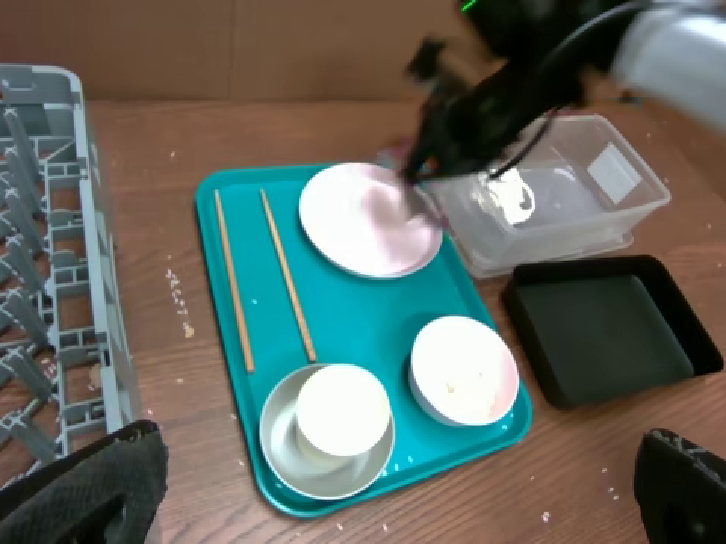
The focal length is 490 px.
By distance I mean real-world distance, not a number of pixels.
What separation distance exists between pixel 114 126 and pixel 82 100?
0.429 feet

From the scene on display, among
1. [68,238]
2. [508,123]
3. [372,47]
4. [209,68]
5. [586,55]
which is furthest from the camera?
[372,47]

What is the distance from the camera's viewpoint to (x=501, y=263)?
62.4 cm

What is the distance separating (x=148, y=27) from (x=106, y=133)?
0.138 m

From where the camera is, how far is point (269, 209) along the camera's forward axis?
0.618 metres

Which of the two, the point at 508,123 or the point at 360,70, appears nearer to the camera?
the point at 508,123

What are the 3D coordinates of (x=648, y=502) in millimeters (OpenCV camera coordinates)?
(53, 43, 87)

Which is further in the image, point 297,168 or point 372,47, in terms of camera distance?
point 372,47

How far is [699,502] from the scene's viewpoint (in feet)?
0.234

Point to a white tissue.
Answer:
(505, 192)

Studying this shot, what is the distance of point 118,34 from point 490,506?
673mm

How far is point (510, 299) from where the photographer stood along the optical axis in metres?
0.609

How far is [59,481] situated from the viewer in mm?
71

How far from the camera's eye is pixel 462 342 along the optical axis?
0.541 m

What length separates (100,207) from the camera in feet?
1.618

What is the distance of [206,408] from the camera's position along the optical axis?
0.472m

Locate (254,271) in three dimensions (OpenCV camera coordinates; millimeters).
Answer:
(-120, -1, 564)

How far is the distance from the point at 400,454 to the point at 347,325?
14.8cm
